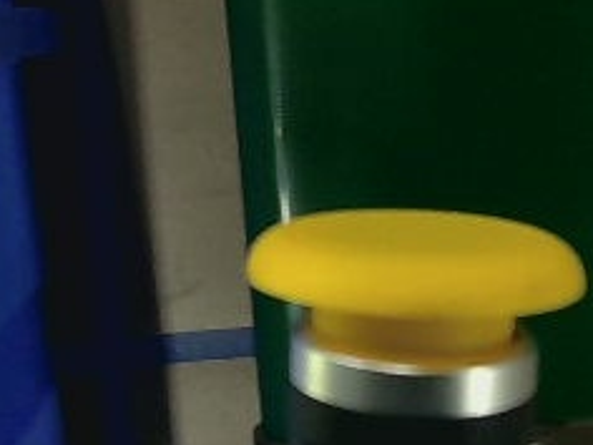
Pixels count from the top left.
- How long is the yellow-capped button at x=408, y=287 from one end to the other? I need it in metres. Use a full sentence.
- The span of the yellow-capped button at x=408, y=287 along its longest direction is 0.043 m.
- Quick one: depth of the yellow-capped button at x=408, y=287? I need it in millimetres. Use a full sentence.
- Seen from the camera, the yellow-capped button at x=408, y=287 lies at a depth of 144 mm.
